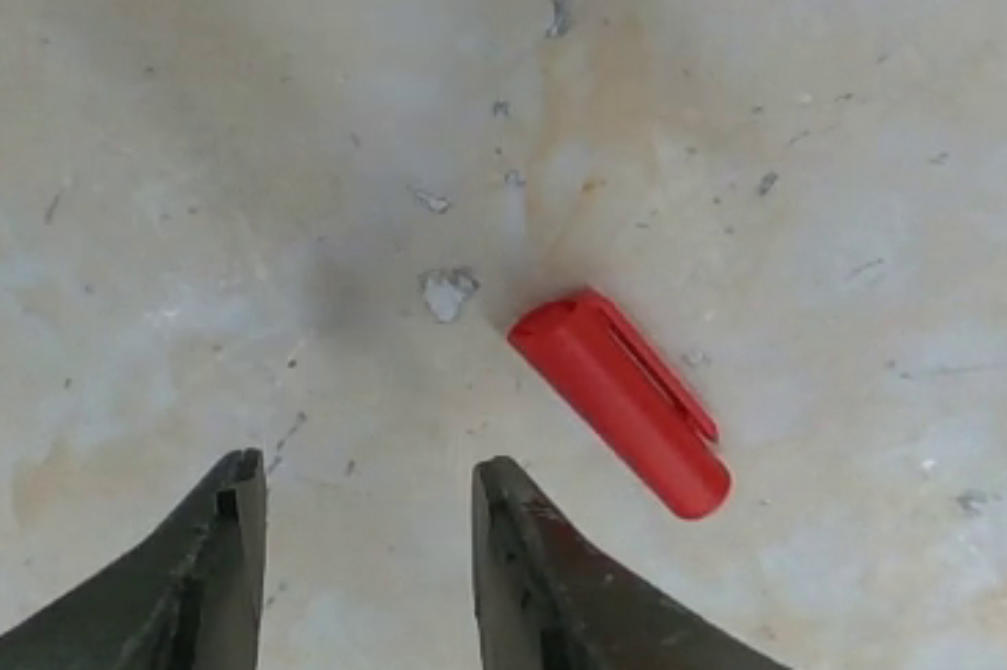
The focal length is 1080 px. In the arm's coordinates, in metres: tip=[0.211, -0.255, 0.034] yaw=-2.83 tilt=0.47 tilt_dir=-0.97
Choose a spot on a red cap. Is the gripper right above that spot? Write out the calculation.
Red cap: pixel (585, 347)
Going straight down, the gripper lands at: (397, 401)
Offset right in the picture ≈ 0.029 m
Offset up in the picture ≈ 0.015 m
Picture right, in the arm's axes = (cos(yaw), sin(yaw)) = (cos(-2.83), sin(-2.83)) = (-0.952, -0.307)
Picture up, in the arm's axes = (-sin(yaw), cos(yaw)) = (0.307, -0.952)
Move = offset right × picture right + offset up × picture up = 0.029 × (-0.952, -0.307) + 0.015 × (0.307, -0.952) = (-0.023, -0.023) m
Target = tip + move = (0.211, -0.255) + (-0.023, -0.023) = (0.188, -0.278) m
Length of the move = √((-0.023)² + (-0.023)²) = 0.033 m
Lined up (within 0.02 m)? 0.033 ≥ 0.02, so no
